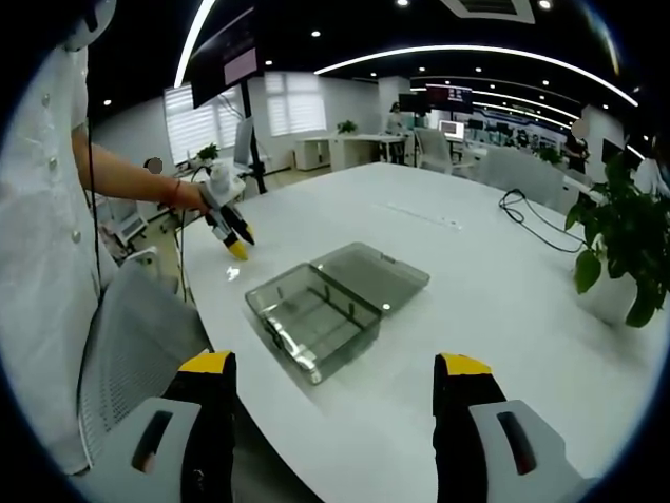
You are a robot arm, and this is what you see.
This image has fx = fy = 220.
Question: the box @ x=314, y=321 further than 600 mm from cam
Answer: Nope.

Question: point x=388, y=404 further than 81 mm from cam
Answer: Yep.

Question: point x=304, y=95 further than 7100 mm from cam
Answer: Nope.

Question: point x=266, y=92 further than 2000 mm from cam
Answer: Yep.

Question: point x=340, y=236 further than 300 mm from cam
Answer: Yep.

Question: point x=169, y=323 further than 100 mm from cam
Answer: Yep.

